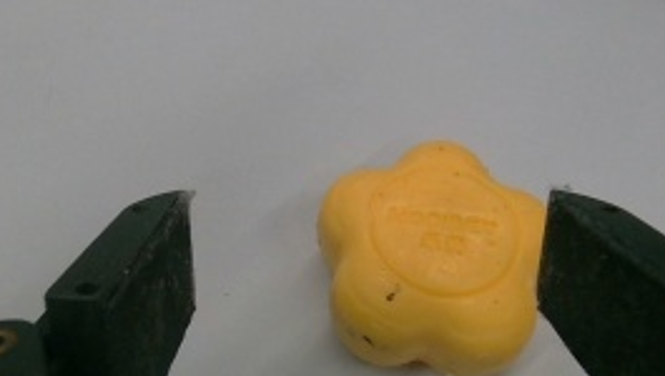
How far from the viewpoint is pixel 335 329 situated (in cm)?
14.5

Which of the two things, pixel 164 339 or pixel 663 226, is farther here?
pixel 663 226

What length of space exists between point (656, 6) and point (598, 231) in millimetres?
210

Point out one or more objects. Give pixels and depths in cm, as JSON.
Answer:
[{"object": "soap", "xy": [430, 259], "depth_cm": 13.5}]

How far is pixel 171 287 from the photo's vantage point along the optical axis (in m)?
0.087

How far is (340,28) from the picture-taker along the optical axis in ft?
0.765

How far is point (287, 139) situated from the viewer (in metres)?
0.199

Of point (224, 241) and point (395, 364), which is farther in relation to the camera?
point (224, 241)

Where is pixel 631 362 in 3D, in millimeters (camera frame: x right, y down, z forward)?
(42, 25, 78)

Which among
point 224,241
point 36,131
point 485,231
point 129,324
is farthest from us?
point 36,131

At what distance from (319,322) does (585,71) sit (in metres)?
0.150

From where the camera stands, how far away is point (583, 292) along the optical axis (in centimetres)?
8.9

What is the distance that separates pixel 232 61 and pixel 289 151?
5.2cm

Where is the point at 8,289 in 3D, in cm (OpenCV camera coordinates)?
(-10.0, 3.1, 16.2)

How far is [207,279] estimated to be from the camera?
0.167 meters

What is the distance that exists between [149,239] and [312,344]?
87 millimetres

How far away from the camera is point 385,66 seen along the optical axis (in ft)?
0.725

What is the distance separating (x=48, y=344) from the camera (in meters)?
0.067
